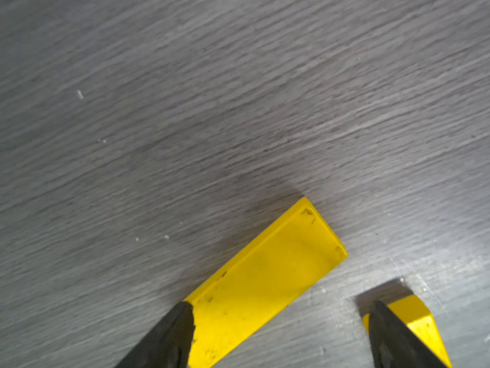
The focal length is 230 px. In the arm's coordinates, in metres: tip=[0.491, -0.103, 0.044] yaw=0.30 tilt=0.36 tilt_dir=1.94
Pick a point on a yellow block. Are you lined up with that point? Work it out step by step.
Yellow block: pixel (260, 287)
Going straight down, the gripper lands at: (275, 303)
Offset right in the image ~ -0.006 m
Offset up in the image ~ 0.007 m
Image right, in the arm's axes = (cos(yaw), sin(yaw)) = (cos(0.30), sin(0.30)) = (0.955, 0.296)
Image up, in the arm's axes = (-sin(yaw), cos(yaw)) = (-0.296, 0.955)
Move = offset right * image right + offset up * image up = -0.006 * (0.955, 0.296) + 0.007 * (-0.296, 0.955) = (-0.008, 0.005) m
Target = tip + move = (0.491, -0.103) + (-0.008, 0.005) = (0.483, -0.098) m
Distance to move = sqrt((-0.008)**2 + 0.005**2) = 0.009 m
Lined up (within 0.02 m)? 0.009 < 0.02, so yes
